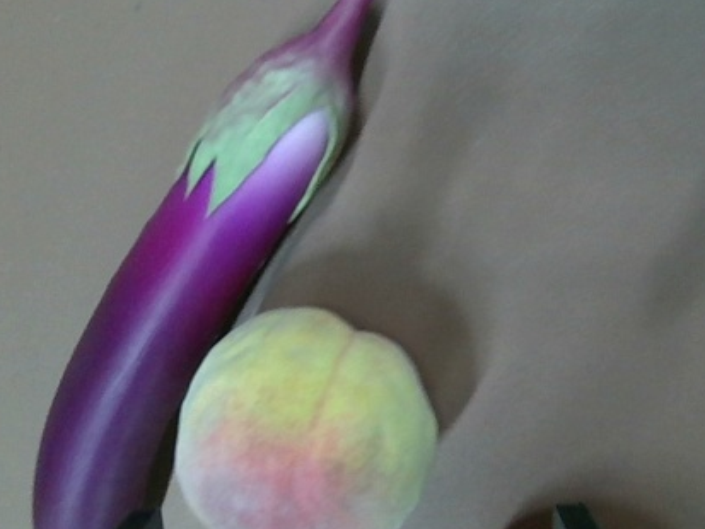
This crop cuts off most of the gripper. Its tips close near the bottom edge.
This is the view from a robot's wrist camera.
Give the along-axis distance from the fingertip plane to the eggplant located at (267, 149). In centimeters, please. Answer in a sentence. The approach-axis offset between the TCP and the eggplant located at (267, 149) is 3.1 cm.
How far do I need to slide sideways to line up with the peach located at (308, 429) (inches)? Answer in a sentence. Seen from the wrist camera, the peach located at (308, 429) is offset from the fingertips by 0.6 in left.
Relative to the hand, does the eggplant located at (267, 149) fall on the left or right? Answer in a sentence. To center on the eggplant located at (267, 149), the arm must translate left.
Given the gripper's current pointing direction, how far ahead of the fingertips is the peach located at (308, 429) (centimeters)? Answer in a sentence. The peach located at (308, 429) lies ahead of the gripper tips, along the gripper axis, by 1.6 cm.
